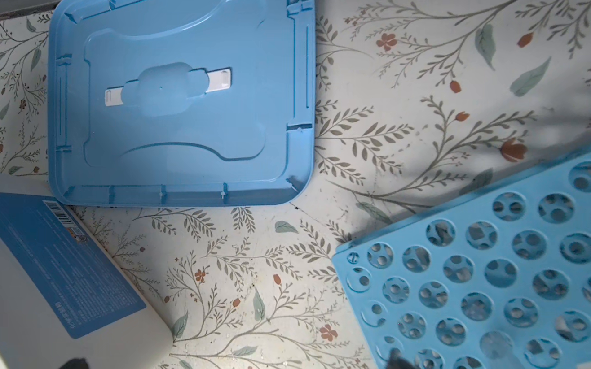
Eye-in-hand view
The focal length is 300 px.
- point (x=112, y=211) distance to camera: 333 mm
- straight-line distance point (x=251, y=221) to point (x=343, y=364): 149 mm
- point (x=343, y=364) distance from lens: 279 mm
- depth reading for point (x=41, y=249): 249 mm
